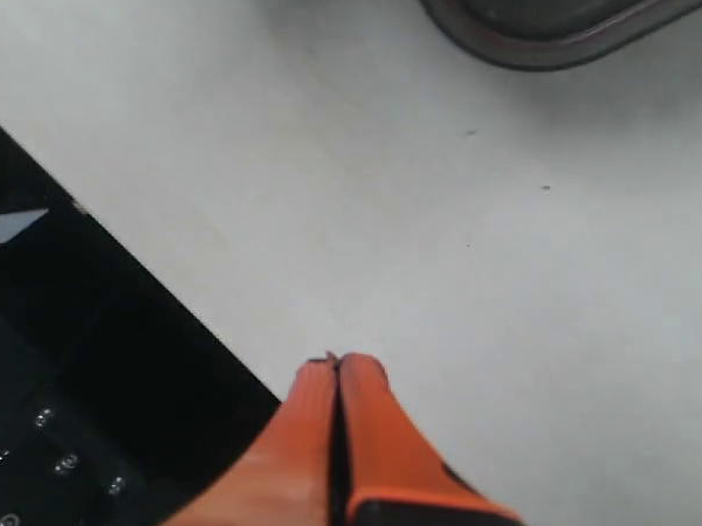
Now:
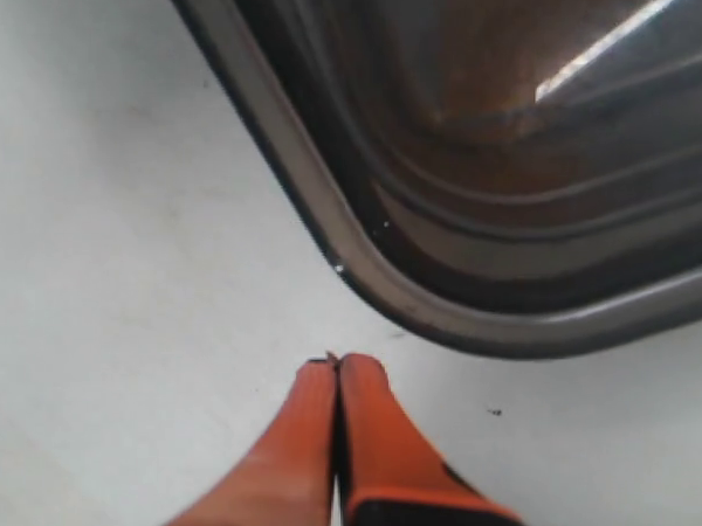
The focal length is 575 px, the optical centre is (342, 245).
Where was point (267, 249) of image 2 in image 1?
[380, 70]
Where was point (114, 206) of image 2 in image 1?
[274, 44]
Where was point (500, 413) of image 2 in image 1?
[550, 188]
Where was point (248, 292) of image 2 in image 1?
[366, 105]
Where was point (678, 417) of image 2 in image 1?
[689, 186]
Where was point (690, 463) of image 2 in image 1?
[700, 224]
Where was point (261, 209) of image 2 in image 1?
[376, 40]
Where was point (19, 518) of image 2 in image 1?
[199, 287]
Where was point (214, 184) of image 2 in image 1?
[344, 22]
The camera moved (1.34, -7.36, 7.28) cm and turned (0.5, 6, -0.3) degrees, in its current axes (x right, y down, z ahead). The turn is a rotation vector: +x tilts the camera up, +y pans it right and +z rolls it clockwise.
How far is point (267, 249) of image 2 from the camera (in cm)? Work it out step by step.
In image 1: (380, 70)
Lens distortion: small
Corrected for the turn = (380, 70) rotated by (-0.5, -6, 0.3) degrees = (321, 76)
Shift in y = 76 − 249 = -173 px
Pixels from centre = 76 − 245 = -169 px
Depth = (focal length × move down − pixels from centre × move ahead) / shift = (575 × (-7.36) − (-169) × 7.28) / (-173) = (-4232 − (-1230.32)) / (-173) = -3001.68 / (-173) = 17.4 cm
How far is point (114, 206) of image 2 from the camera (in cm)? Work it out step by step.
In image 1: (274, 44)
Lens distortion: small
Corrected for the turn = (274, 44) rotated by (-0.5, -6, 0.3) degrees = (213, 46)
Shift in y = 46 − 206 = -160 px
Pixels from centre = 46 − 245 = -199 px
Depth = (focal length × move down − pixels from centre × move ahead) / shift = (575 × (-7.36) − (-199) × 7.28) / (-160) = (-4232 − (-1448.72)) / (-160) = -2783.28 / (-160) = 17.4 cm
